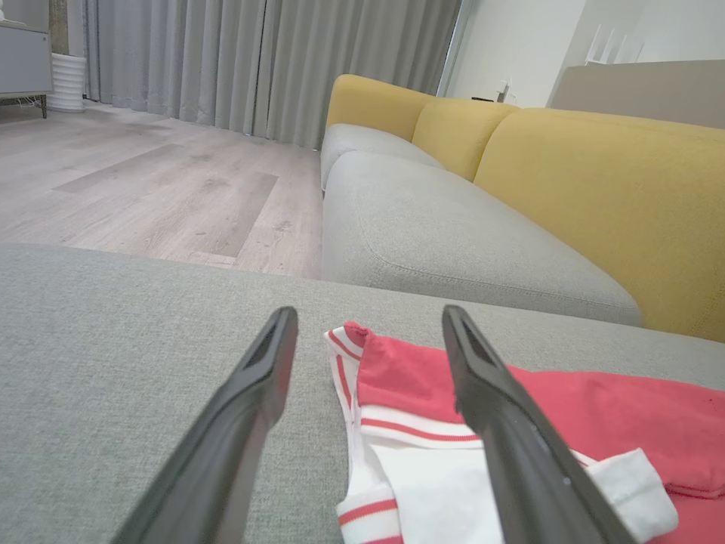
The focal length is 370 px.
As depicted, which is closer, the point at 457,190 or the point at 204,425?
the point at 204,425

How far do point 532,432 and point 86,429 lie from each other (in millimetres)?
195

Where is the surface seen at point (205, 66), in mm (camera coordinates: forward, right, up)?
(3078, -1291, 1691)

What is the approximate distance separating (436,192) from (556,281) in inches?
16.53

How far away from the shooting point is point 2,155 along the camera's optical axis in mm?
1510

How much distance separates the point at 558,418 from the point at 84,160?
2097 mm

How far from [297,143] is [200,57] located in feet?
3.30

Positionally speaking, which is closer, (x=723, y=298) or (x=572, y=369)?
(x=572, y=369)

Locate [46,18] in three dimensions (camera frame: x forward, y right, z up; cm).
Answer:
(230.1, -201.0, 161.7)

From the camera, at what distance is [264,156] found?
2649mm

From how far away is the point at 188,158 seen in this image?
6.963 feet

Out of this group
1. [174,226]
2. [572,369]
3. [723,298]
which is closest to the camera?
[572,369]

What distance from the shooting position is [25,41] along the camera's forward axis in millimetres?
1916

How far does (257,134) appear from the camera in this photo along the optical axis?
335.5 centimetres

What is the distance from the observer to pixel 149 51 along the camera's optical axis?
2.99 m

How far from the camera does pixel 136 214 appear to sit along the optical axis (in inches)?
50.71

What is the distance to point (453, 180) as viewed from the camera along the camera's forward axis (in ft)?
4.25

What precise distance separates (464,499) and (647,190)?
864mm

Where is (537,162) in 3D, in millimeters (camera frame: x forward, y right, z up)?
(1169, 552, 348)

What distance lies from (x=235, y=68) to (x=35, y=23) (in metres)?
1.31

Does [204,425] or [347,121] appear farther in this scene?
[347,121]

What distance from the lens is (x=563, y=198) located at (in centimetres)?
101.3

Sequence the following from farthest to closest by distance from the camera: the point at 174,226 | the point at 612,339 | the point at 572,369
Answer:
the point at 174,226 > the point at 612,339 > the point at 572,369
